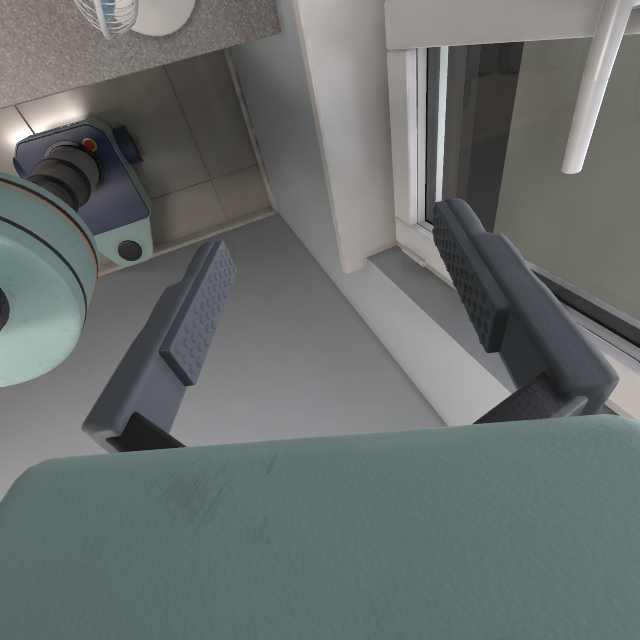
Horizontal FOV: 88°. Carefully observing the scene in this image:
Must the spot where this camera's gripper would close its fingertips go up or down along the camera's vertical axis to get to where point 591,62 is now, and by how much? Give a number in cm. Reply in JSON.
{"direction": "up", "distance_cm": 16.3}

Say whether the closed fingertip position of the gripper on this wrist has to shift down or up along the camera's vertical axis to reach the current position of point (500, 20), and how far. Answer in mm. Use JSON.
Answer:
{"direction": "up", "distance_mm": 288}

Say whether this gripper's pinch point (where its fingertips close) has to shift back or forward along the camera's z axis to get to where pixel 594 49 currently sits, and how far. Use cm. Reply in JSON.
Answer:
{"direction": "forward", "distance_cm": 11.4}

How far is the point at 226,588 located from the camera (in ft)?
0.108

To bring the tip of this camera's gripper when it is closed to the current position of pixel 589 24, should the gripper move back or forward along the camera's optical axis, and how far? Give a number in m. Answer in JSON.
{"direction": "forward", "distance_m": 0.153}

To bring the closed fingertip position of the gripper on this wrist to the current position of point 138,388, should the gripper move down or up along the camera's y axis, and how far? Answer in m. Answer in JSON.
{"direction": "down", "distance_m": 0.048}

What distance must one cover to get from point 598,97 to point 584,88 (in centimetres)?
1.3

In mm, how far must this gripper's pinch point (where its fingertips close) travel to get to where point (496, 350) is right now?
74

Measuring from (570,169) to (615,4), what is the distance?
111 millimetres

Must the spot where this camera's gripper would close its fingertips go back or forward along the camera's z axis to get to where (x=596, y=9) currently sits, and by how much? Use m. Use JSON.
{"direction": "forward", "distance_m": 0.145}

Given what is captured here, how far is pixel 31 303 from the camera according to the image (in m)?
0.571

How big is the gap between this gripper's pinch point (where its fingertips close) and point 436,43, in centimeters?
48.8

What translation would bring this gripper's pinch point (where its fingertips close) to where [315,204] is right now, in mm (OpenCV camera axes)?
(-18, -344, 946)

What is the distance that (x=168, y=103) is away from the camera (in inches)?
58.34

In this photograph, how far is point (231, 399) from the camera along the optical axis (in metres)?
0.940

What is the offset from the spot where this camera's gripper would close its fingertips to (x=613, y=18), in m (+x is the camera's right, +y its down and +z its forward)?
(0.201, -0.178, 0.099)

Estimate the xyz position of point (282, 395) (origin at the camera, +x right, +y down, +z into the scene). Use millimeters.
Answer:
(-104, 209, 915)

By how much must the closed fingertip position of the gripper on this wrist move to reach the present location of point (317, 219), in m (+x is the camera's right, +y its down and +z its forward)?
(-0.011, -0.310, 0.995)

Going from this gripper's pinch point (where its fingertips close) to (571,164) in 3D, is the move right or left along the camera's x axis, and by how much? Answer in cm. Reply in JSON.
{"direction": "right", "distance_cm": 22.2}
